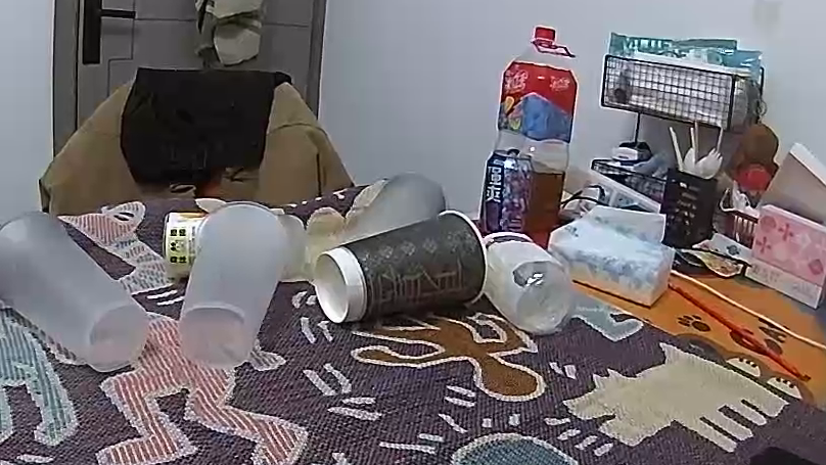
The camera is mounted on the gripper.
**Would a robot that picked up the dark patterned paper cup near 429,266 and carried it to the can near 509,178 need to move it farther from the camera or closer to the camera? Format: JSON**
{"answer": "farther"}

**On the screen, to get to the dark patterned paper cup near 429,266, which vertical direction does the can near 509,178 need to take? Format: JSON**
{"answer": "down"}

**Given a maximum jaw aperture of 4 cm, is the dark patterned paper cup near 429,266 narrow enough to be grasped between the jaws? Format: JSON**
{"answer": false}

